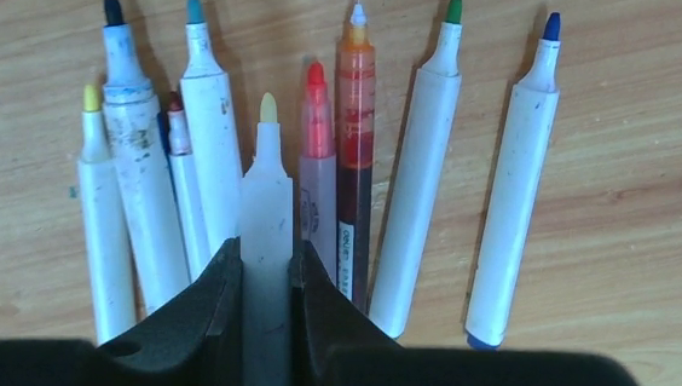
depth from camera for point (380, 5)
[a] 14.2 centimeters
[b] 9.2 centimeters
a
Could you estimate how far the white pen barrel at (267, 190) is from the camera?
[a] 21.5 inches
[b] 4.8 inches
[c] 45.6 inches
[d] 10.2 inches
b
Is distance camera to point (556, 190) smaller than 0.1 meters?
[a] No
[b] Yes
a
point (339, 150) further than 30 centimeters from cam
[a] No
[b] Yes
a
